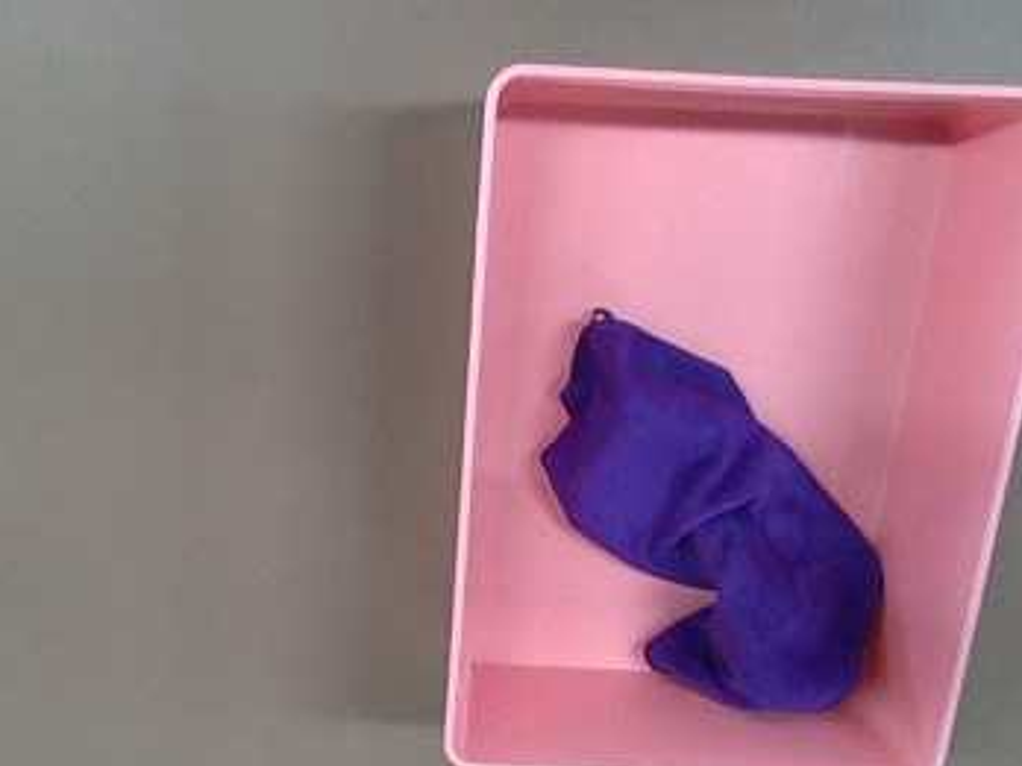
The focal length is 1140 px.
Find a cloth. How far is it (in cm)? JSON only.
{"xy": [668, 471], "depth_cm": 55.9}
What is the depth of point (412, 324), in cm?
58.3
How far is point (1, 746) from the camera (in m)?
0.68
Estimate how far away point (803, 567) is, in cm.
56.8
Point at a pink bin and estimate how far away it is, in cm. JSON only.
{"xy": [850, 242], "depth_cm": 56.0}
